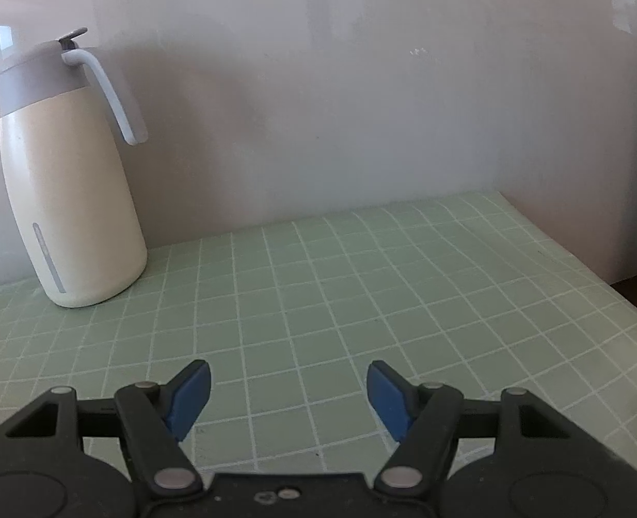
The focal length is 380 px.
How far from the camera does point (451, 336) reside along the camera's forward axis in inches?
10.64

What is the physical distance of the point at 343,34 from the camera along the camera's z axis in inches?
15.64

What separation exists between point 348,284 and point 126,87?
0.27 meters

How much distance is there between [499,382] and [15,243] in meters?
0.58

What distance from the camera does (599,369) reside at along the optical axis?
8.54 inches

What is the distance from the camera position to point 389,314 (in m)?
0.30

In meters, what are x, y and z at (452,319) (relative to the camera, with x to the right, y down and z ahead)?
(0.106, 0.046, 0.288)

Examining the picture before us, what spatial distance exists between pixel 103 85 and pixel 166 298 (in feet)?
0.68

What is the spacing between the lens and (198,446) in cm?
20.3

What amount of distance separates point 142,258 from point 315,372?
24.0cm

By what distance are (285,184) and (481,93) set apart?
0.30 meters

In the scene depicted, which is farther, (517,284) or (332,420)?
(517,284)

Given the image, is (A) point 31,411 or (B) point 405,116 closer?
(A) point 31,411

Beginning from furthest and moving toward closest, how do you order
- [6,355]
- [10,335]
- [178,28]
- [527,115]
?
[527,115], [178,28], [10,335], [6,355]

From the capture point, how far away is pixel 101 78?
0.887ft

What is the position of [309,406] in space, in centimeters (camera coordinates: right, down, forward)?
(-0.5, 9.1, 22.8)

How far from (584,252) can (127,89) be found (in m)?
0.78

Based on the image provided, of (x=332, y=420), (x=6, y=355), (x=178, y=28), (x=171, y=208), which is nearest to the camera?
(x=332, y=420)

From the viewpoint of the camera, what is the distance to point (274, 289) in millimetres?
345

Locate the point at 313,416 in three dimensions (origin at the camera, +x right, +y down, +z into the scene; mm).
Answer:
(-2, 95, 221)

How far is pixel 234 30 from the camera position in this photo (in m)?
0.37

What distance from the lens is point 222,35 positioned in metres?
0.37
